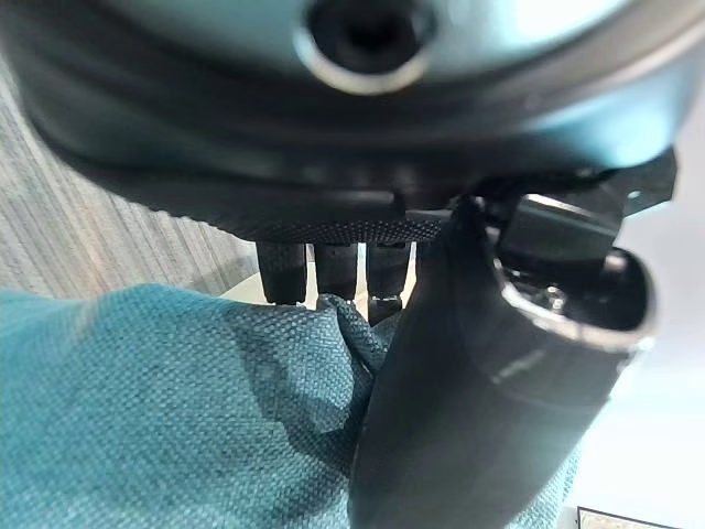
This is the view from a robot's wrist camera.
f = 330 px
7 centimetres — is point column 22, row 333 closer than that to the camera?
No
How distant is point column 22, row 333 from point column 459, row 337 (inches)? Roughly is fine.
Around 4 inches
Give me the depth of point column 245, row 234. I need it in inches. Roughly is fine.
Around 3 inches
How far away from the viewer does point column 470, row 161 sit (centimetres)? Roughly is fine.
Around 6 centimetres
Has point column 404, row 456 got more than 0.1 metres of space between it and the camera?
No
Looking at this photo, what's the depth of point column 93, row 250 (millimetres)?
Around 628 millimetres
